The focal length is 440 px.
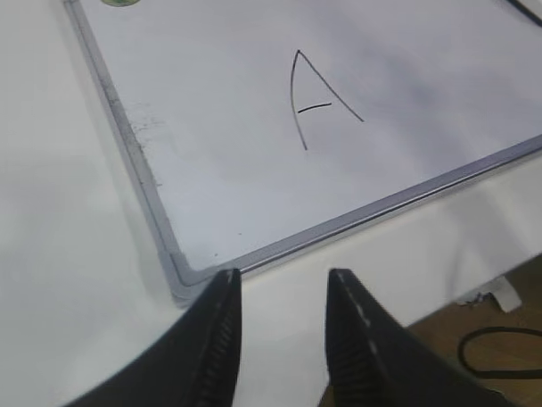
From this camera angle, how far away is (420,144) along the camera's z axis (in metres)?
0.437

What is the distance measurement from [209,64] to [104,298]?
10.67 inches

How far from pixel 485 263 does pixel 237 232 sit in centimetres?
21.7

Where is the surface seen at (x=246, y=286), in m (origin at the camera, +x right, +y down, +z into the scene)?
(-0.020, 0.067, 0.362)

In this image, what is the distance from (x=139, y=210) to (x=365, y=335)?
13.33 inches

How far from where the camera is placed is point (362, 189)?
40.7 centimetres

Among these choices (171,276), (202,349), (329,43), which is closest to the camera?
(202,349)

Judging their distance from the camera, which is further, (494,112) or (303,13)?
(303,13)

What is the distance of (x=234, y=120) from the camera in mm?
443

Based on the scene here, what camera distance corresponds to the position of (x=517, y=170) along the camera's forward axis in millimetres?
435

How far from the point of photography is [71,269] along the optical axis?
36.4 cm

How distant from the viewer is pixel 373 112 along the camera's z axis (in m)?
0.457

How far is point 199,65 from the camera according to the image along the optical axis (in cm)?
48.2

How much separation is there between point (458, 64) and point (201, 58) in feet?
0.963

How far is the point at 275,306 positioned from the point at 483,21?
44.7 cm

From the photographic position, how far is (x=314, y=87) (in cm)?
47.2

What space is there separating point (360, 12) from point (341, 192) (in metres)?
0.271

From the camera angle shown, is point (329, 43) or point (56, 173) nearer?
point (56, 173)

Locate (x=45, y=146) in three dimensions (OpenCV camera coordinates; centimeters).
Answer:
(-21.8, -5.5, 42.8)

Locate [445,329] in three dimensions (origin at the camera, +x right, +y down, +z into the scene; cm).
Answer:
(15.3, 11.1, 39.2)

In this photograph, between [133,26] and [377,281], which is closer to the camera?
[377,281]

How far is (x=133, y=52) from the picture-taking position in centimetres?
49.0

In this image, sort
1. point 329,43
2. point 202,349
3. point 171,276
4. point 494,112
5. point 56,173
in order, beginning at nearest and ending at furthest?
point 202,349, point 171,276, point 56,173, point 494,112, point 329,43
